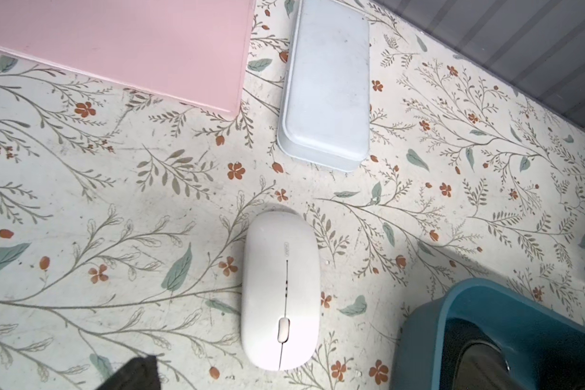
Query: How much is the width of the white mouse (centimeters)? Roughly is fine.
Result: Somewhere near 6 centimeters.
